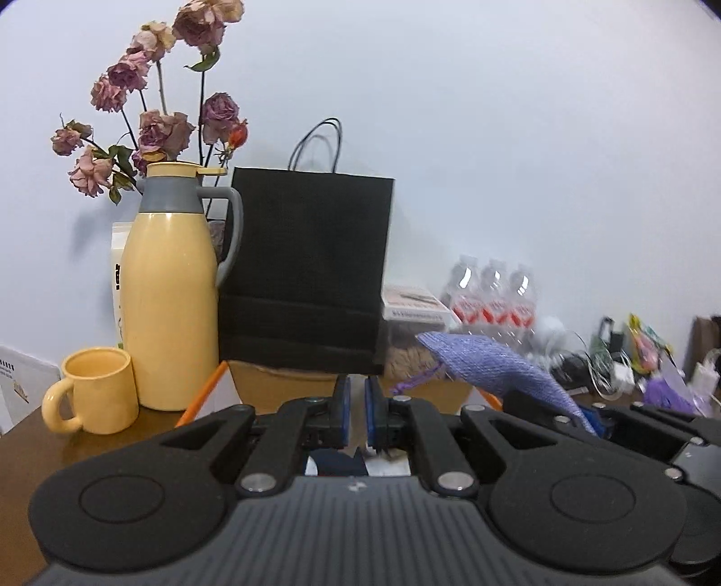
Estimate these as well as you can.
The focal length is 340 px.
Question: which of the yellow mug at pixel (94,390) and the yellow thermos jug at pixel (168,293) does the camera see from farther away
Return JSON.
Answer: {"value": "yellow thermos jug"}

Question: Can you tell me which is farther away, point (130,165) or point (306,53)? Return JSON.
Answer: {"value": "point (306,53)"}

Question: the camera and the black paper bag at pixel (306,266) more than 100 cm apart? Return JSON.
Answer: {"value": false}

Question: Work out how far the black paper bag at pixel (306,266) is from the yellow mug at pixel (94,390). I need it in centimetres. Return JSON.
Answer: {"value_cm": 34.1}

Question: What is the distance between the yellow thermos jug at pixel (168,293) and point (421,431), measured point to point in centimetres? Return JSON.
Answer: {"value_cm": 36.1}

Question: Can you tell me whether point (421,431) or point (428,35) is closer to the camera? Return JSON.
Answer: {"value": "point (421,431)"}

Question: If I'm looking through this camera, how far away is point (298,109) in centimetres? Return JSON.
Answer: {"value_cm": 54.1}

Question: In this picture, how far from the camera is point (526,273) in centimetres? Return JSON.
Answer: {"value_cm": 59.6}

